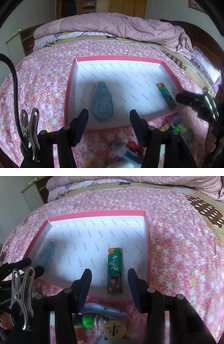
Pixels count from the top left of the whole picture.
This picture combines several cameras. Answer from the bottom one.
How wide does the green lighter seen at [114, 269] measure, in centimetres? 2.3
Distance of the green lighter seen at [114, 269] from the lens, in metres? 0.159
